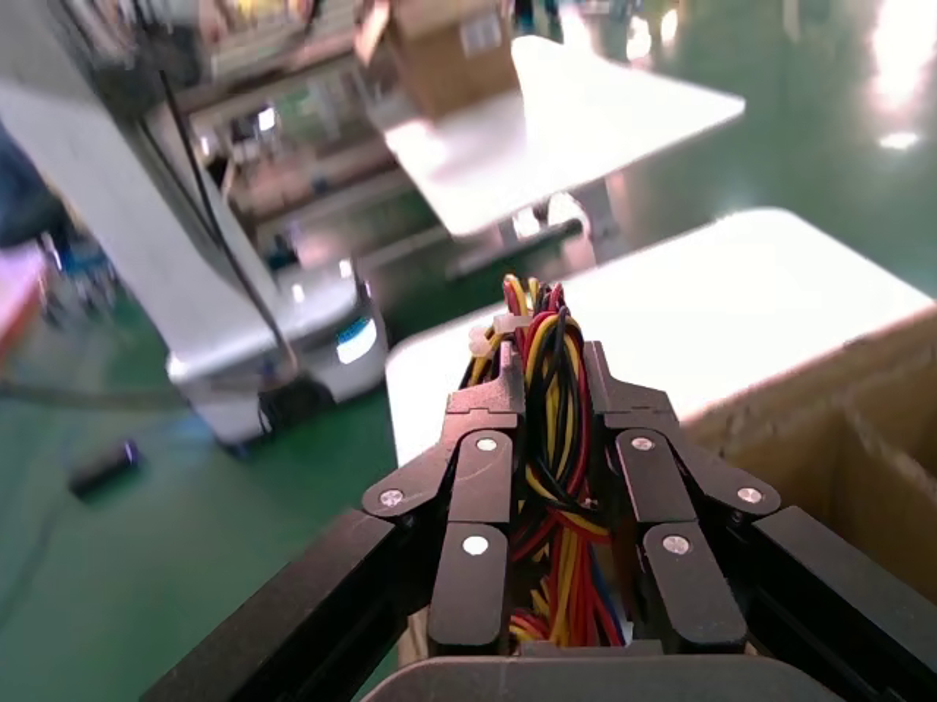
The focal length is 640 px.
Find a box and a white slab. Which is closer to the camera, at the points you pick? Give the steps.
Box: at (441, 40), depth ≈ 153.2 cm
White slab: at (712, 310), depth ≈ 73.6 cm
Compare the depths: 73.6 < 153.2
Closer: white slab
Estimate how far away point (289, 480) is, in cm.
179.7
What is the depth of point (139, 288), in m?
1.663
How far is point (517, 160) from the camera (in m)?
1.288
